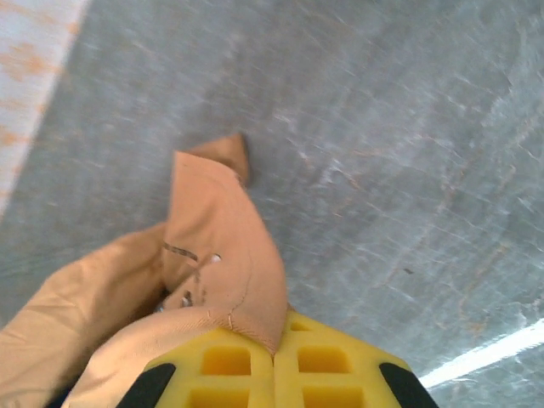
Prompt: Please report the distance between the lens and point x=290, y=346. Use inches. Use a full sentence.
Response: Measured from the camera, point x=290, y=346 is 2.8 in away.

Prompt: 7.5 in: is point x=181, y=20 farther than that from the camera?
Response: Yep

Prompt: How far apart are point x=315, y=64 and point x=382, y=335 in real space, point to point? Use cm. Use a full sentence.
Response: The distance from point x=315, y=64 to point x=382, y=335 is 23.9 cm.

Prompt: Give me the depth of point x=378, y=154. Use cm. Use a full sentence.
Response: In camera coordinates, point x=378, y=154 has a depth of 26.6 cm.

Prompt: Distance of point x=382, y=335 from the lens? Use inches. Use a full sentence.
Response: The estimated depth of point x=382, y=335 from the camera is 11.3 in.

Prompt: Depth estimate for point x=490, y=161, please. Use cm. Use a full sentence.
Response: From where the picture was taken, point x=490, y=161 is about 23.0 cm away.

